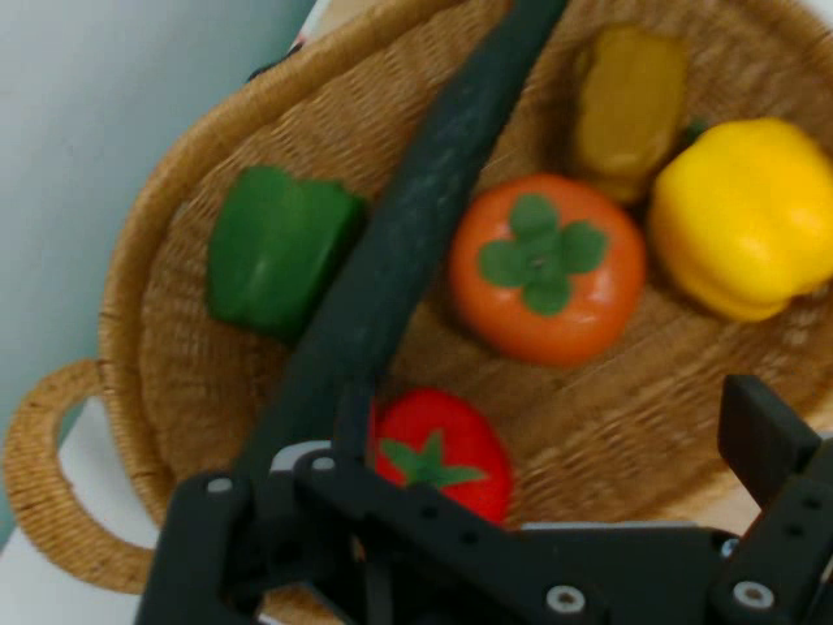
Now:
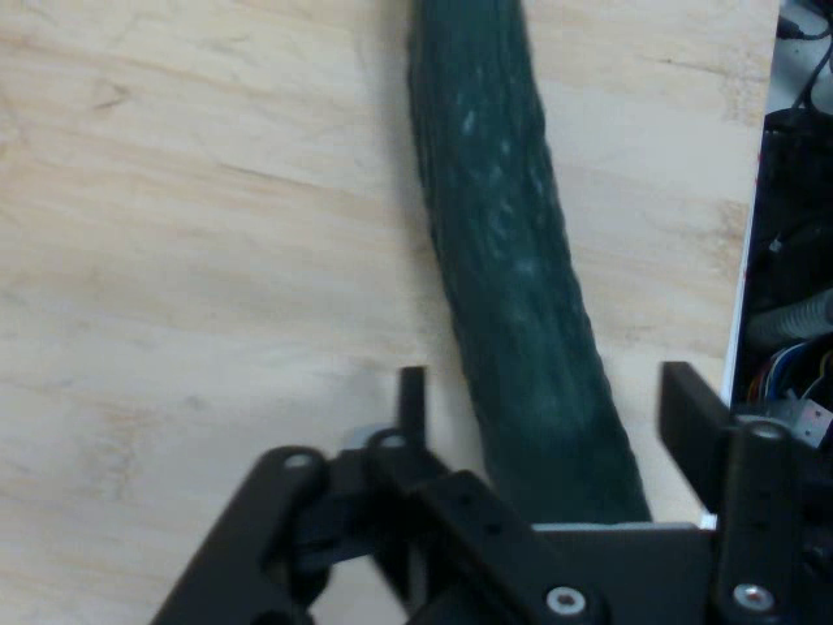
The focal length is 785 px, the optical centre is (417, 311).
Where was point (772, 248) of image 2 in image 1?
out of view
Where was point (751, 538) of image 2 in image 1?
on the gripper
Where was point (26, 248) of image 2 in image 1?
out of view
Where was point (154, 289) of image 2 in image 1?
out of view
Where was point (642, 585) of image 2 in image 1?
on the gripper
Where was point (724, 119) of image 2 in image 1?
out of view
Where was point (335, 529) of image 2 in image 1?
moved
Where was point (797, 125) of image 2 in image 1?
out of view
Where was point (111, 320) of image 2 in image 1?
out of view
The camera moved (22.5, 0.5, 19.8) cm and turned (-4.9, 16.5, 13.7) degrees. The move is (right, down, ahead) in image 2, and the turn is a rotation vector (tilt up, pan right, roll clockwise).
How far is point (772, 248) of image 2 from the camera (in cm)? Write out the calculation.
Same point in image 1: out of view, so can't triangulate
Estimated depth ~ 66.2 cm
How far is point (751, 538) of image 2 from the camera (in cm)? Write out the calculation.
Same point in image 1: it moves with the camera, so can't triangulate
Estimated depth ~ 10.7 cm
